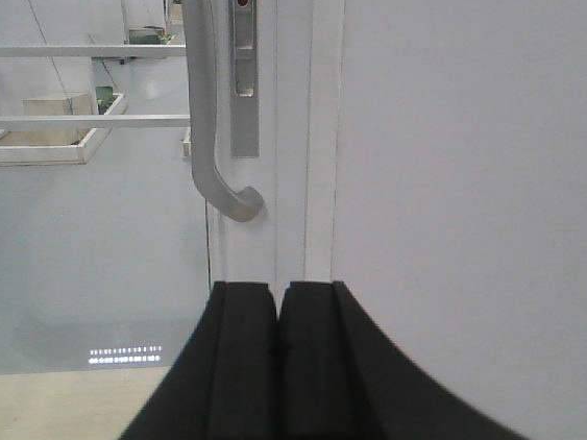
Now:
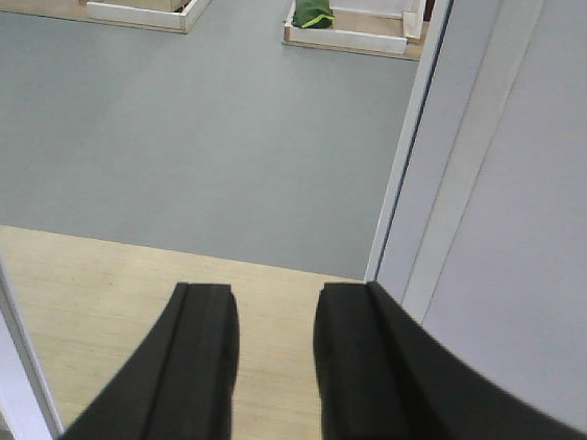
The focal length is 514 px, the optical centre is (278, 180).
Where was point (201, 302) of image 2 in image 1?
on the gripper
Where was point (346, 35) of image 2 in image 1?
hidden
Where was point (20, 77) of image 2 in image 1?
out of view
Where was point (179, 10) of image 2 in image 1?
[76, 143]
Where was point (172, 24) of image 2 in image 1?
[70, 156]
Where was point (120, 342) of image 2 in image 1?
out of view
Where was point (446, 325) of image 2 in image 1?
hidden
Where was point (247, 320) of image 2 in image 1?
hidden
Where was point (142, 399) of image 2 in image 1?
on the gripper
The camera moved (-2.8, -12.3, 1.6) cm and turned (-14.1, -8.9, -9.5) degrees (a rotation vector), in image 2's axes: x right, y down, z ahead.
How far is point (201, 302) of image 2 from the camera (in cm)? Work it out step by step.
Same point in image 1: it moves with the camera, so can't triangulate
Estimated depth ≈ 10.0 cm
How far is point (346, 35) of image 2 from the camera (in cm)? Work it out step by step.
Same point in image 1: hidden, so can't triangulate
Estimated depth ≈ 271.2 cm
